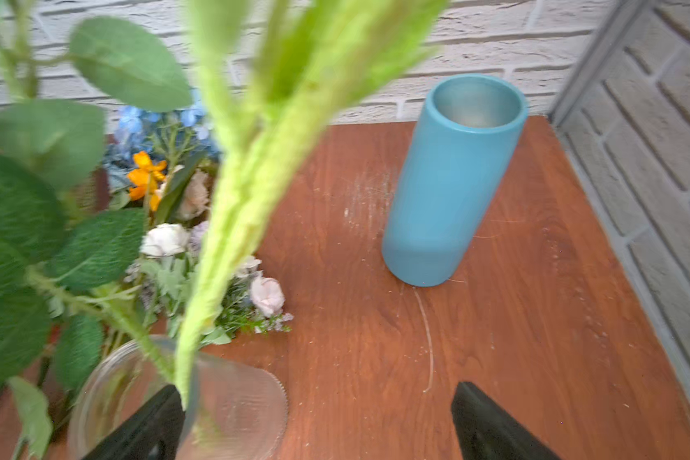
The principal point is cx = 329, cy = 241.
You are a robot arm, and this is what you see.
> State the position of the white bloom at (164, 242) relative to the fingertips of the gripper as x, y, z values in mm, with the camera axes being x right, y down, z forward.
(-173, -49, 224)
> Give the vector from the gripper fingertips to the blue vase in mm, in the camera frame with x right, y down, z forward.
(137, -152, 144)
